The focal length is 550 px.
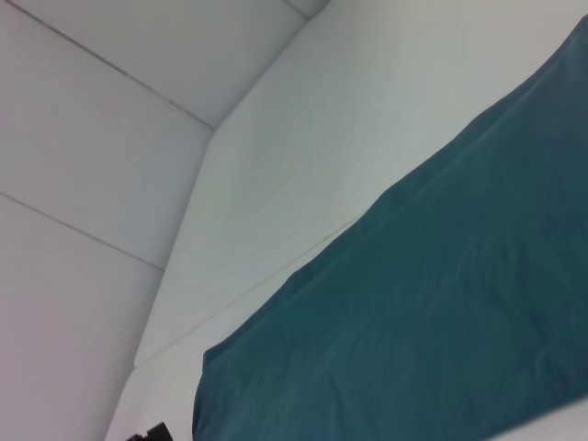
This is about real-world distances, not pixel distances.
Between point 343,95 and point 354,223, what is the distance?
0.849 feet

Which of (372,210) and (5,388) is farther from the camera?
(5,388)

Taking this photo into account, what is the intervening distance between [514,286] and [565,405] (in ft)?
0.261

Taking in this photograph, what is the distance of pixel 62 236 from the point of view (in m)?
1.031

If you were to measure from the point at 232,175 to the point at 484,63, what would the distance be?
600 mm

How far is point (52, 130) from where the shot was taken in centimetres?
110.3

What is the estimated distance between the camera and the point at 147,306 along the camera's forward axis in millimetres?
1067

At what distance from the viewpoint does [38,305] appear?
0.960 meters

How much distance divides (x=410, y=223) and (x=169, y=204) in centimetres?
82.5

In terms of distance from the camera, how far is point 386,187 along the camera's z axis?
0.522 metres

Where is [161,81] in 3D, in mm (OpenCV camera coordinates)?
(-308, -314, 1244)

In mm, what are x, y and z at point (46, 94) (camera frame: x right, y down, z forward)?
(-506, -256, 1122)

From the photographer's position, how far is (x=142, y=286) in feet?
3.553

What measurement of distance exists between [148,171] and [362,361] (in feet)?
2.889

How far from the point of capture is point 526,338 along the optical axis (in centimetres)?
30.9

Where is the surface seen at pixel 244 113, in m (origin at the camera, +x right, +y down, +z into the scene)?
(-0.115, -0.227, 1.160)

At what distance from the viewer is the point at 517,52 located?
44.9cm

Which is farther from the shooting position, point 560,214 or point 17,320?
point 17,320

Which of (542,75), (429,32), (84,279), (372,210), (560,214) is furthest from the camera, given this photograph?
(84,279)

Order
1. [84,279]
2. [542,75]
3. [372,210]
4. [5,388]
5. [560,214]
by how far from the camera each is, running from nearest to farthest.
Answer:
[560,214] → [542,75] → [372,210] → [5,388] → [84,279]

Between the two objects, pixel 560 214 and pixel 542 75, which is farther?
pixel 542 75

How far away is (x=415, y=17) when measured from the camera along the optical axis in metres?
0.652

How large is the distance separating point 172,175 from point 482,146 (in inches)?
35.49
